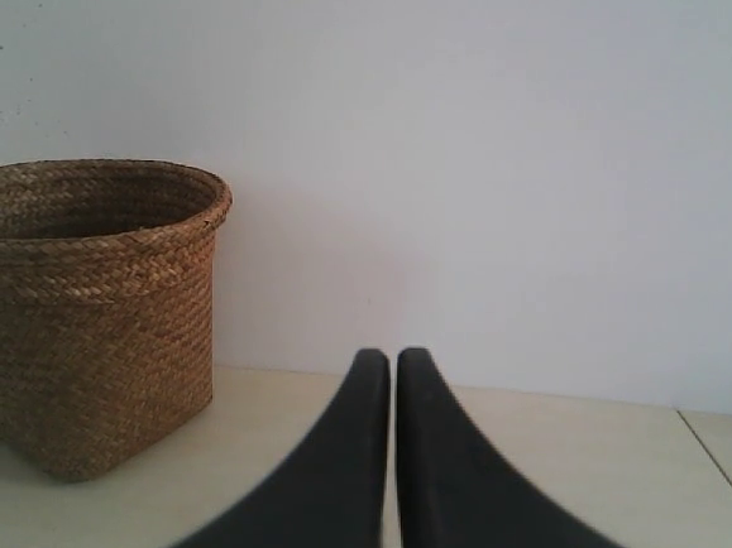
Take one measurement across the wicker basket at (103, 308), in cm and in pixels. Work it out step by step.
Actual size: about 31.1 cm
Edges: (116, 159), (116, 465)
Size in pixels = 465 - 159 = 306 px
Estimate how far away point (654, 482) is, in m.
0.621
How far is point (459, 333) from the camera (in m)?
0.728
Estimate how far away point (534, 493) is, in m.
0.070
